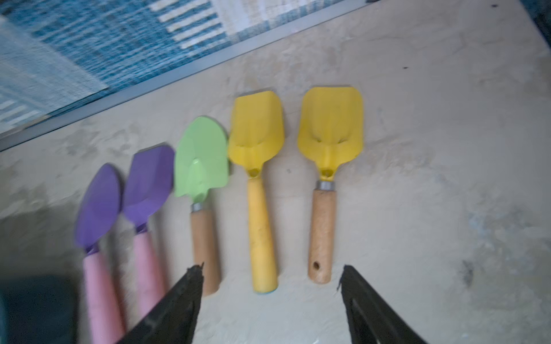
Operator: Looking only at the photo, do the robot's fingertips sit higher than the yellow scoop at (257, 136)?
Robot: no
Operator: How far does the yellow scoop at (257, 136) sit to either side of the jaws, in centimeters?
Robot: left by 1.8 cm
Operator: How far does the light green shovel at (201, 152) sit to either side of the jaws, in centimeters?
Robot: left by 8.6 cm
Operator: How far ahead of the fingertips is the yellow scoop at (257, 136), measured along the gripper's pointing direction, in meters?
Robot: roughly 0.133 m
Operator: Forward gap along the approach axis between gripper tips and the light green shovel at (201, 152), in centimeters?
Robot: roughly 15.2 cm
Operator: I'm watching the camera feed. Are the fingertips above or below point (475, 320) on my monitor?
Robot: above
